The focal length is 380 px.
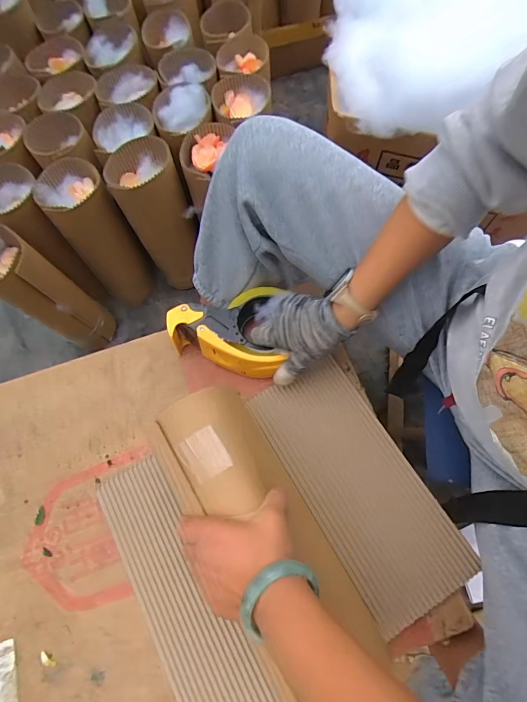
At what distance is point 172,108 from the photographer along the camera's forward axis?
1.888 feet

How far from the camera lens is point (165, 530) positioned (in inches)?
17.25

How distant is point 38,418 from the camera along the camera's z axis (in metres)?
0.479

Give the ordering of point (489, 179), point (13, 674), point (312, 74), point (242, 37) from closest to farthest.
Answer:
point (489, 179), point (13, 674), point (242, 37), point (312, 74)

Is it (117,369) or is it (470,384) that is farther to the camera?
(117,369)

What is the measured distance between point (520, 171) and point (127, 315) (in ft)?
2.274

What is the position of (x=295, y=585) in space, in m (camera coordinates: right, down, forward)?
(0.022, 0.160, 0.258)

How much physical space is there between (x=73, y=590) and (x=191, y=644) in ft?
0.463

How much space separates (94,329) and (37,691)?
503 mm

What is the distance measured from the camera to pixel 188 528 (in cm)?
32.5

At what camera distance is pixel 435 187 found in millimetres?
320

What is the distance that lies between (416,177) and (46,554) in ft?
1.795

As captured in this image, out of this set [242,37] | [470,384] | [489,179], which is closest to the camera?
[489,179]

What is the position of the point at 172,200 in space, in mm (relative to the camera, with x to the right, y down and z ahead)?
(-137, -226, 570)

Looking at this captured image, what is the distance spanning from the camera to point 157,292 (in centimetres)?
77.7

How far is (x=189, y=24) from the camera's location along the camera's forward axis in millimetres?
606

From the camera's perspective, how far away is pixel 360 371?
0.729 meters

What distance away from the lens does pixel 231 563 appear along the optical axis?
28.6cm

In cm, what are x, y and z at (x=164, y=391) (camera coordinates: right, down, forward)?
(-13.0, 5.3, 49.6)

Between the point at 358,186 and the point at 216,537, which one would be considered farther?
the point at 358,186

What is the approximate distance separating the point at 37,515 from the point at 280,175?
18.44 inches

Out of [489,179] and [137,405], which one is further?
[137,405]

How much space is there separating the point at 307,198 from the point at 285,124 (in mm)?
83
